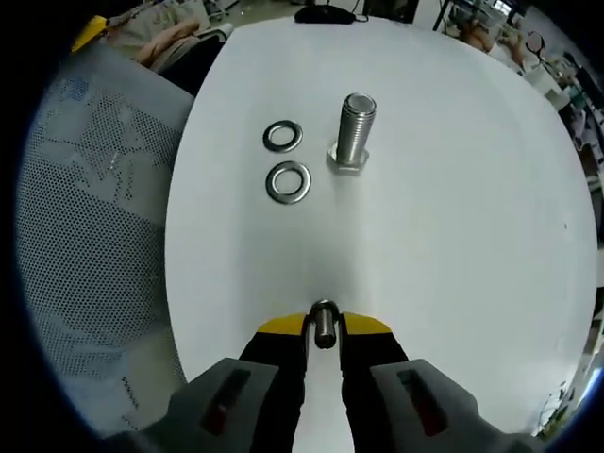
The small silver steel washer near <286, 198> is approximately 3.6 cm in width.
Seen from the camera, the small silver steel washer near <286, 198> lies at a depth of 15.4 cm.
